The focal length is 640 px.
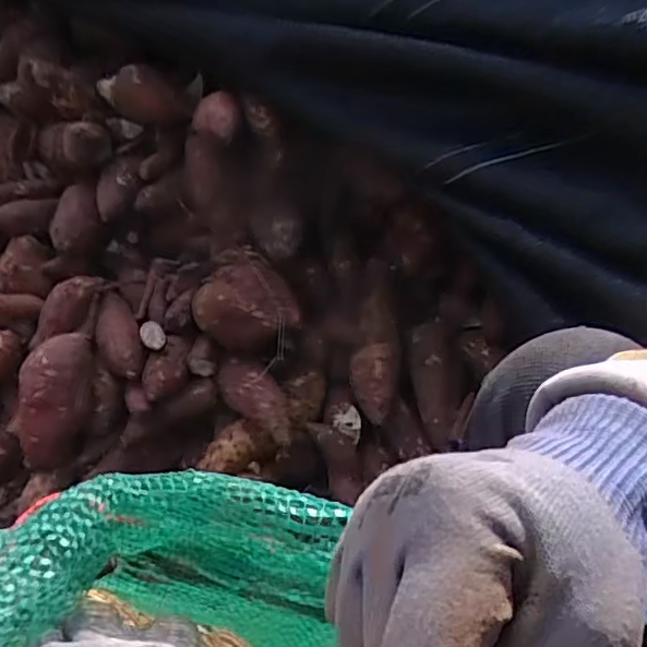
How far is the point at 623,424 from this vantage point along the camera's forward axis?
0.221 metres

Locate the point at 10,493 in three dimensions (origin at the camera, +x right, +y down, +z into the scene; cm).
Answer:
(-34.2, 18.6, 70.0)

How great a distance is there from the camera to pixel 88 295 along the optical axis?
719 millimetres

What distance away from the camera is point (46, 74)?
0.751m

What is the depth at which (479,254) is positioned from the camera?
1.852ft

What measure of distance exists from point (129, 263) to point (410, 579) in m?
0.674

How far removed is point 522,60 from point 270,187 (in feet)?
1.033

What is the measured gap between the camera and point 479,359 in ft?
2.213

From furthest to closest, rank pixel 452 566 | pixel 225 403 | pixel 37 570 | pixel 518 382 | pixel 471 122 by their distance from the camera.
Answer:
1. pixel 225 403
2. pixel 471 122
3. pixel 518 382
4. pixel 37 570
5. pixel 452 566

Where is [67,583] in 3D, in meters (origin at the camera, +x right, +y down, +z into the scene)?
(-0.103, 0.104, 0.256)

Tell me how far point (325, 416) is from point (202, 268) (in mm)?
212

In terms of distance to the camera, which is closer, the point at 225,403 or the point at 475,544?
the point at 475,544

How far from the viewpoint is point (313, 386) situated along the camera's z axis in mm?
712

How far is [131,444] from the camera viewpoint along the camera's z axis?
2.255 ft

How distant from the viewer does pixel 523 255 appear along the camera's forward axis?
0.553 metres

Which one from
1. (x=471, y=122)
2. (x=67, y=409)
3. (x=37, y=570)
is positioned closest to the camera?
(x=37, y=570)

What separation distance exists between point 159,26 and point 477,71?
0.393 m

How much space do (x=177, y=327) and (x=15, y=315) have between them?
197 millimetres

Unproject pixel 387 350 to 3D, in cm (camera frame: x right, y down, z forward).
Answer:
(6.8, 2.9, 68.5)

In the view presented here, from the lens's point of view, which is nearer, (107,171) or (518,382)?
(518,382)

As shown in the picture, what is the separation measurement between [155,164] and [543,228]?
0.444 meters

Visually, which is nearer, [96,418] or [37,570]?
[37,570]

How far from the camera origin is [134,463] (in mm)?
697
